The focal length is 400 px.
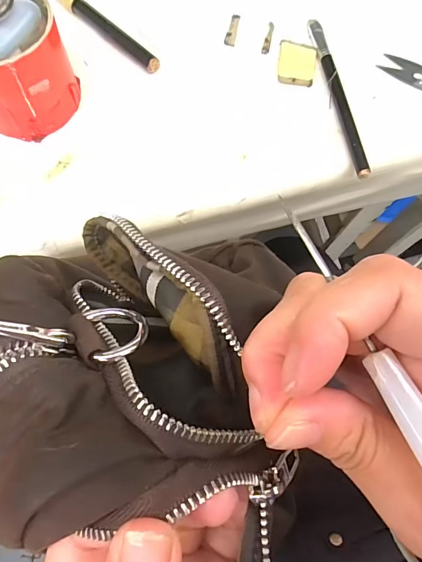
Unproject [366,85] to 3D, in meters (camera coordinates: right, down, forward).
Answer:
(0.128, -0.161, 0.327)

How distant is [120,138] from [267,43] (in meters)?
0.148

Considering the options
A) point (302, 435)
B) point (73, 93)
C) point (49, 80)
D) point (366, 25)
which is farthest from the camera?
point (366, 25)

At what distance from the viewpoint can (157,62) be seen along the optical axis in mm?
330

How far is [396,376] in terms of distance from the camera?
108 millimetres

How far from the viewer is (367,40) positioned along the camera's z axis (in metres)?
0.343

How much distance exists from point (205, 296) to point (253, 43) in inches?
11.58

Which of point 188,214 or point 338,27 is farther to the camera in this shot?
point 338,27

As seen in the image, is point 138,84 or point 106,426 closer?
point 106,426

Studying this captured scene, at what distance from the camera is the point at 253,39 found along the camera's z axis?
334 mm

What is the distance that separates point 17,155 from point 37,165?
0.018 meters

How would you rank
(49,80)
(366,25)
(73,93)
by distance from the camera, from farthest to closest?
(366,25), (73,93), (49,80)

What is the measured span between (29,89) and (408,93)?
0.291 meters

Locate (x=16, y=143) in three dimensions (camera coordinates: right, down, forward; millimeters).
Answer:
(-154, -109, 315)

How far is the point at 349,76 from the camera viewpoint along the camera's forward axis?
1.081ft

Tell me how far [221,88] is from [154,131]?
0.069 meters

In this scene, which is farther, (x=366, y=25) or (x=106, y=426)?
(x=366, y=25)

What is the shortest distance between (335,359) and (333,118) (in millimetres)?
268

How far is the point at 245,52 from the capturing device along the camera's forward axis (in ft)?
1.097

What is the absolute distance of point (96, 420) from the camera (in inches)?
4.45

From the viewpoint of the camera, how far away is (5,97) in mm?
281

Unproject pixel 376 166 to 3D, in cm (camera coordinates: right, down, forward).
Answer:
(12.4, -8.6, 29.7)

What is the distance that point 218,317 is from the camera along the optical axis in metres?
0.124
